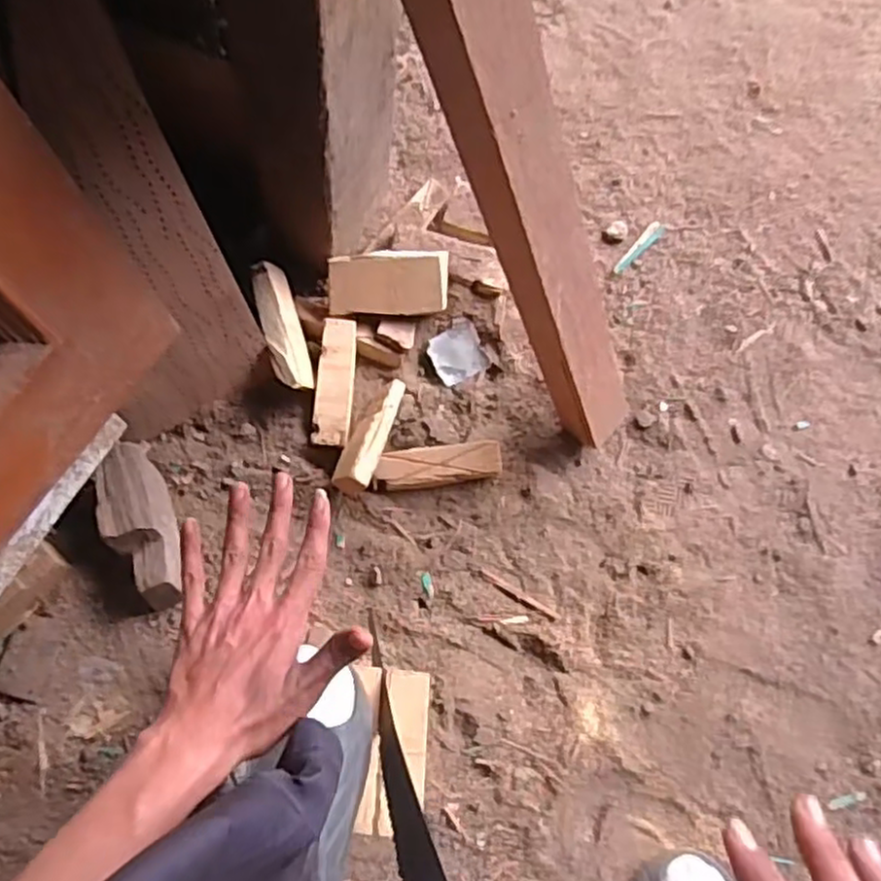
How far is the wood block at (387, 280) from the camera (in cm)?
72.6
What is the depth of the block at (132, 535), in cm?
70.3
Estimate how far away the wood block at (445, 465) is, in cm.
73.3
